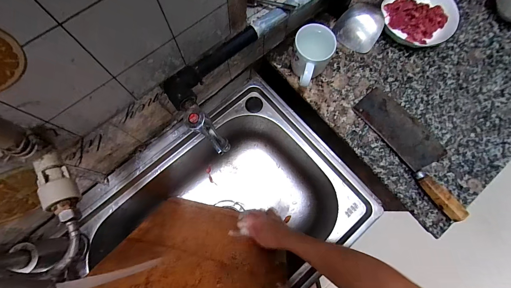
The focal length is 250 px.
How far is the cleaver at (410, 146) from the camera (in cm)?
48.1
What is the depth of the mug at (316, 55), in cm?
49.2
